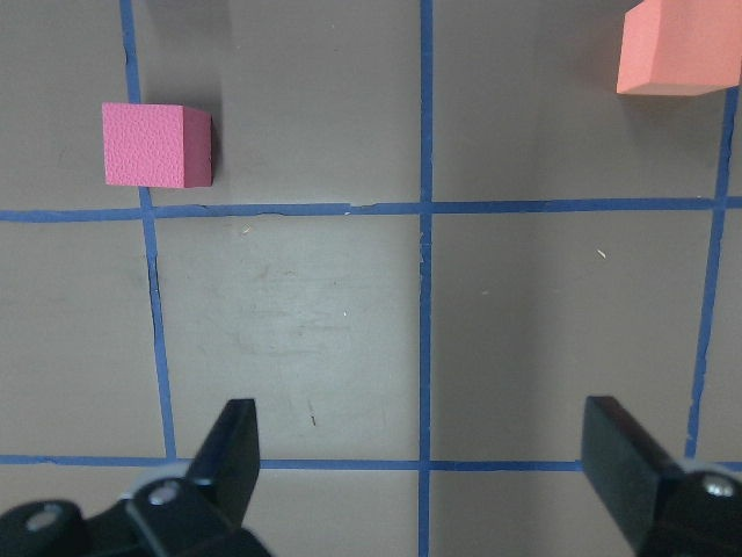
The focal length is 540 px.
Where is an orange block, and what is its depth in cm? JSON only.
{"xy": [681, 49], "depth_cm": 36.6}
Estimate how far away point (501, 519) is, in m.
0.51
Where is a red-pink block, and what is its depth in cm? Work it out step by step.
Location: (155, 144)
Opposite edges: (104, 145), (210, 145)
Size in pixels = 210 - 104 = 106 px
True size ≈ 7.7 cm
Depth = focal length × true size / size in pixels = 540 × 7.7 / 106 = 39.2 cm
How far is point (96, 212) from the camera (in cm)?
46.9
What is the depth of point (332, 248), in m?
0.47
